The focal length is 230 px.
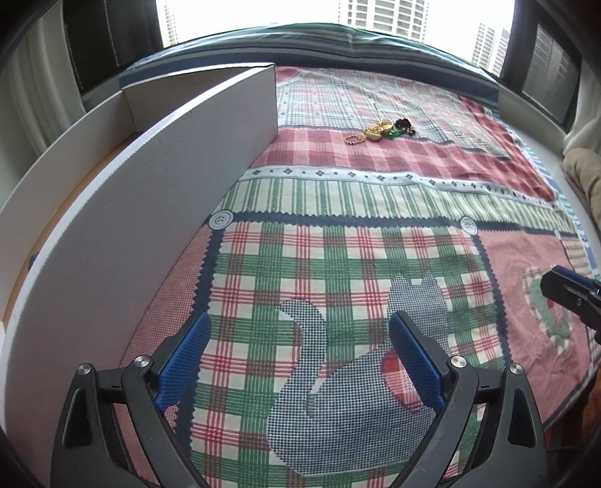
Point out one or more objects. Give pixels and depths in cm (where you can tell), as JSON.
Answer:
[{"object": "dark striped cushion", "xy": [338, 41]}, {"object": "patchwork quilt", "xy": [338, 262], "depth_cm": 17.0}, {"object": "white box", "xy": [150, 195], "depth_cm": 12.1}]

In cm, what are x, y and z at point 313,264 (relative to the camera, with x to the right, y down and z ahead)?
(1.1, 1.2, 17.0)

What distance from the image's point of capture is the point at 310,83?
0.39m

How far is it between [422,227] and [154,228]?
214 millimetres

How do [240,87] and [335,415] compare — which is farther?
[240,87]

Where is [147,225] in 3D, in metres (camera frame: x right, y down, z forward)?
(-0.098, -0.015, 0.128)

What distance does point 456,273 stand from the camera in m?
0.16

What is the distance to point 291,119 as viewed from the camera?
0.958 ft

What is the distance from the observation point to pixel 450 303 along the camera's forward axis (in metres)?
0.15

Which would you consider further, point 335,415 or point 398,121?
point 398,121

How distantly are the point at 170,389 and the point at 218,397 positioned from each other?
6.5 cm

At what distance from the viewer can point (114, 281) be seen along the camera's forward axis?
109mm

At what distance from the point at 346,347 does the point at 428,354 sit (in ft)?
0.23

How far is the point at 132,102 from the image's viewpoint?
0.848ft

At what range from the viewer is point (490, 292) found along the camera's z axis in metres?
0.15

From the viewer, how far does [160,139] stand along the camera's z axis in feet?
0.36

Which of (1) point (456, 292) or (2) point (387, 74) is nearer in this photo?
(1) point (456, 292)

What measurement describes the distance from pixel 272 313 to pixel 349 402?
7.7cm
